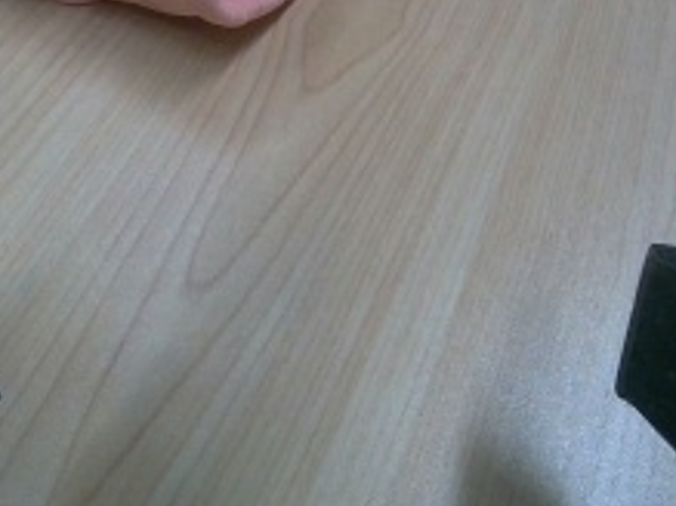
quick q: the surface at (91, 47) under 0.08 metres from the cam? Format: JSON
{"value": false}
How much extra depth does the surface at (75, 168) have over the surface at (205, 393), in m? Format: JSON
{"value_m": 0.025}
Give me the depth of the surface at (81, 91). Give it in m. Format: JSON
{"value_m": 0.155}
